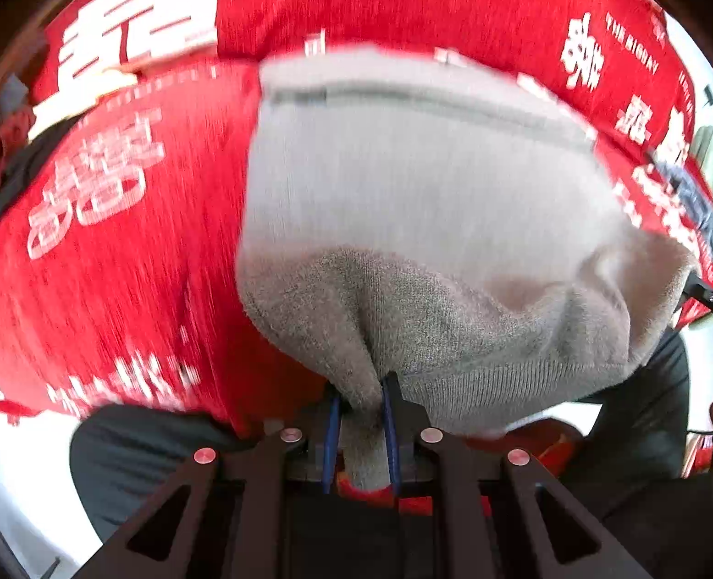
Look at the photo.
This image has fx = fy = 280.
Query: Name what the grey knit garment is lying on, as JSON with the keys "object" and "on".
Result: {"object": "grey knit garment", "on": "red cloth with white printed characters"}
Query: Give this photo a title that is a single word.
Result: Laundry
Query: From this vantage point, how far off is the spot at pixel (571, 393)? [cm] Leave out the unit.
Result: 11.5
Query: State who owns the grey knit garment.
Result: The photo doesn't show who owns the grey knit garment, so I can't tell.
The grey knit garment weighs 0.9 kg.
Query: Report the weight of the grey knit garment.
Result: 0.9 kg
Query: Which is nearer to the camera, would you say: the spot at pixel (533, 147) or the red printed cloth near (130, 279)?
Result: red printed cloth near (130, 279)
